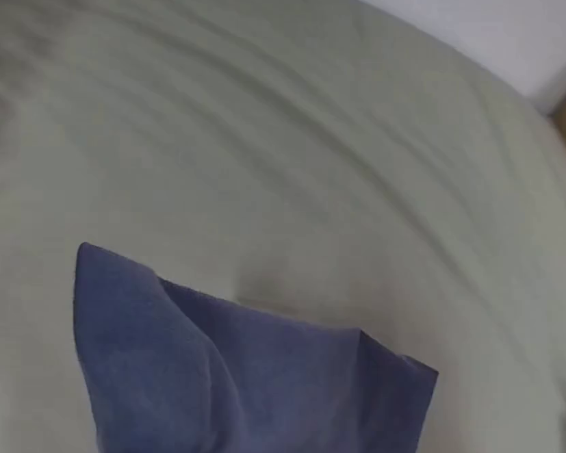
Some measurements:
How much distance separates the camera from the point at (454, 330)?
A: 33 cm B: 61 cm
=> A
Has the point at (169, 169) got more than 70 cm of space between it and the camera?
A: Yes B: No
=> B
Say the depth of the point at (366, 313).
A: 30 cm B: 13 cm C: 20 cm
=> A
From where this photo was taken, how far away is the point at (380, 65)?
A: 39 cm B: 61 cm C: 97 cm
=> B
